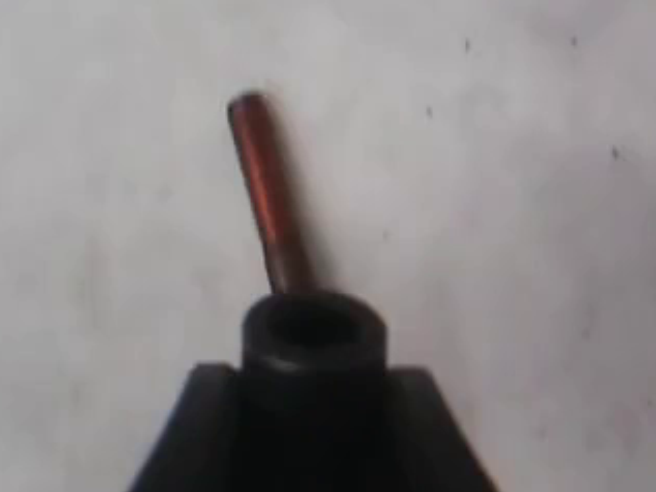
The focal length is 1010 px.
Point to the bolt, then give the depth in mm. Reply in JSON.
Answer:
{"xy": [265, 193], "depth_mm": 231}

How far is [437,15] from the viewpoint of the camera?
21.4 cm

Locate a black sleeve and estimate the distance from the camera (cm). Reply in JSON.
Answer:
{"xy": [315, 333], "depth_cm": 11.7}

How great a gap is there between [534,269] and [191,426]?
5.08 inches

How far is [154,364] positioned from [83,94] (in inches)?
2.65

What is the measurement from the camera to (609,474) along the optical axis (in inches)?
8.85

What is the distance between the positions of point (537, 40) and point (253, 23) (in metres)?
0.064

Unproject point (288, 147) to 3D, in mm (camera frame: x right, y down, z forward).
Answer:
(-9, -22, 233)

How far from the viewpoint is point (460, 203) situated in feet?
0.731

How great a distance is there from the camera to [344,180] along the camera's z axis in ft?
0.756

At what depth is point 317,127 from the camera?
0.230 meters

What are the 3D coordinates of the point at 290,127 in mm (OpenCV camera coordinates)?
(-8, -27, 232)

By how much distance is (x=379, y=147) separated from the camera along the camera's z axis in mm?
226

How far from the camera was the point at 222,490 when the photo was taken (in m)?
0.098

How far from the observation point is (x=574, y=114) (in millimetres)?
209

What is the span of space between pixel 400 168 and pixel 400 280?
0.98 inches
